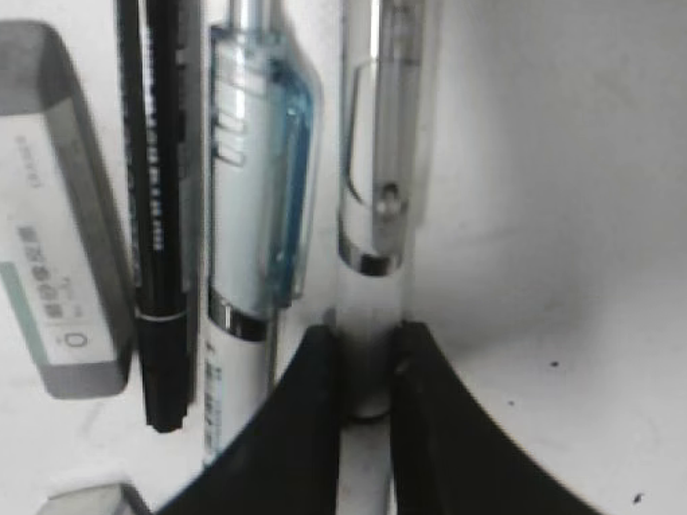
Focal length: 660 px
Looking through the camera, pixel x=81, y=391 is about 123 mm away.
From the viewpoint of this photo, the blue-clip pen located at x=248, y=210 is 104 mm away.
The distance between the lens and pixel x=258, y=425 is 86 mm.
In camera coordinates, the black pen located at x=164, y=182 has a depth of 103 mm.
